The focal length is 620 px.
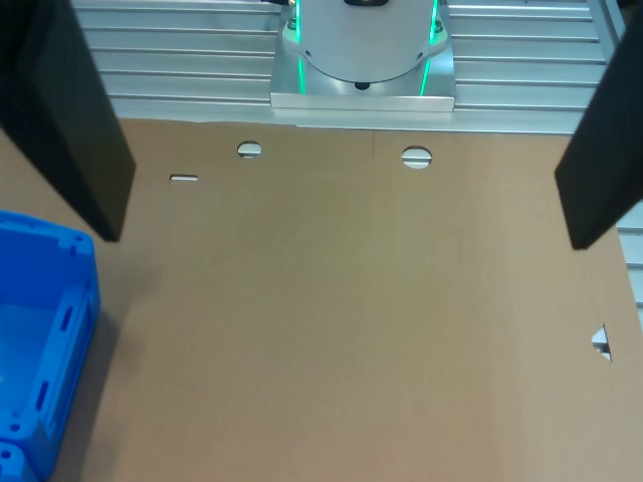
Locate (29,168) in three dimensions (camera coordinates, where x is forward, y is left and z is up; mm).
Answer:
(630, 296, 72)

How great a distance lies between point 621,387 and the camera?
1.595 feet

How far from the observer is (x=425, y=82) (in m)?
0.671

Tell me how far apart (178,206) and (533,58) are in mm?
437

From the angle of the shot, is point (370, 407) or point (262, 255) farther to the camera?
point (262, 255)

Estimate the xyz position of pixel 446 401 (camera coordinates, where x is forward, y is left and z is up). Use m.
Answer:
(0.481, -0.094, -0.125)

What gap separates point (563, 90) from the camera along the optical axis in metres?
0.687

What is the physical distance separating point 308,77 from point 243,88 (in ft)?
0.249

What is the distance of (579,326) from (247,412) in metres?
0.279

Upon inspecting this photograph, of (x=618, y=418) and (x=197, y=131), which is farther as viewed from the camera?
(x=197, y=131)

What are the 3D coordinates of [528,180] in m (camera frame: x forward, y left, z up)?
(0.611, -0.200, 0.058)

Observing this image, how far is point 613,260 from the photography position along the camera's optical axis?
0.554 meters

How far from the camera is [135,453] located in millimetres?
462

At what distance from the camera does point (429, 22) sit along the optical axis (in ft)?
2.161

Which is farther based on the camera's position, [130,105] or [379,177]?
[130,105]

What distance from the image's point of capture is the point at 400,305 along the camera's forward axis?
1.741ft

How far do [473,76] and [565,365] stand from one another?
352mm

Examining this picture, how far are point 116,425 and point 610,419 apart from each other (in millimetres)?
373

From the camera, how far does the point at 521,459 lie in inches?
17.92

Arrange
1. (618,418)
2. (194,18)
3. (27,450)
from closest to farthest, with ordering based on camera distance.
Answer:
1. (27,450)
2. (618,418)
3. (194,18)

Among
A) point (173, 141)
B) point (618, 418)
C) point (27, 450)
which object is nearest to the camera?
point (27, 450)

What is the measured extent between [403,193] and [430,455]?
0.824 ft

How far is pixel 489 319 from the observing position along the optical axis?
20.53 inches
